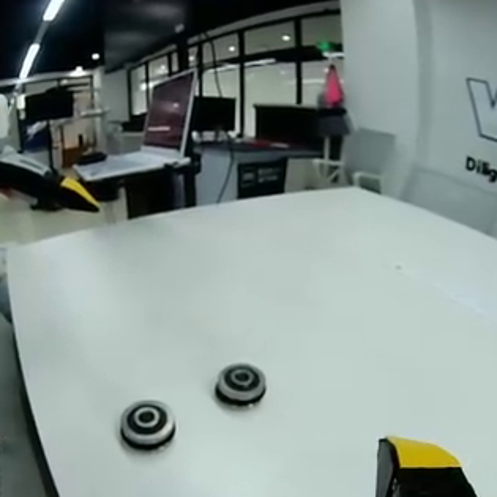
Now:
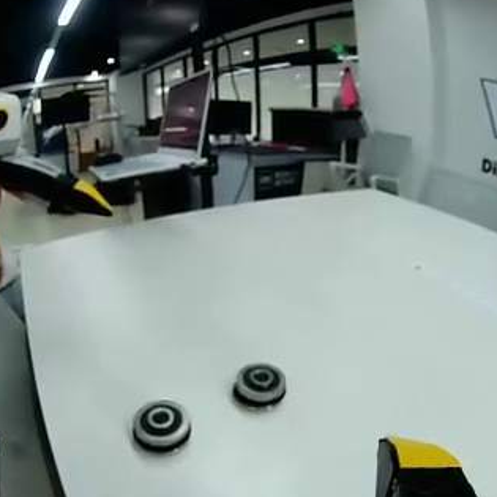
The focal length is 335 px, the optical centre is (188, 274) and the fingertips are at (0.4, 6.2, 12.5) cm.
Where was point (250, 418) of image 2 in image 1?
[232, 417]
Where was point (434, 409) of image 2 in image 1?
[417, 407]
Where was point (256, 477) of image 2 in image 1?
[239, 473]
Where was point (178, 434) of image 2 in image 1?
[163, 433]
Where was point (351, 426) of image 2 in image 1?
[336, 425]
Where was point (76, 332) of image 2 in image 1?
[61, 331]
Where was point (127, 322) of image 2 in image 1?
[110, 320]
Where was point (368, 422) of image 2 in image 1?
[355, 421]
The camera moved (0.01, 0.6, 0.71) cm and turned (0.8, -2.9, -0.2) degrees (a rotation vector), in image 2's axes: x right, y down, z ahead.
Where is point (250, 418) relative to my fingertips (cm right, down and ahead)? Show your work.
Same point in image 1: (232, 417)
Lens distortion: too large to triangulate
Depth: about 24.4 cm
Right of the camera: about 4.9 cm
Down from the camera: about 11.4 cm
From the fingertips = (right, down, depth) - fingertips = (4.9, 11.4, 24.4) - (0.4, 6.2, 12.5) = (4.5, 5.2, 11.9) cm
Would closing now pinch that exact spot? no
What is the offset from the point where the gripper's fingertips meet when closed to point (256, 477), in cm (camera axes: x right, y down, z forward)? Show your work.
Same point in image 1: (239, 473)
Lens distortion: too large to triangulate
Depth: about 19.5 cm
Right of the camera: about 4.6 cm
Down from the camera: about 13.8 cm
From the fingertips = (right, down, depth) - fingertips = (4.6, 13.8, 19.5) - (0.4, 6.2, 12.5) = (4.2, 7.6, 7.0) cm
Would closing now pinch that exact spot? no
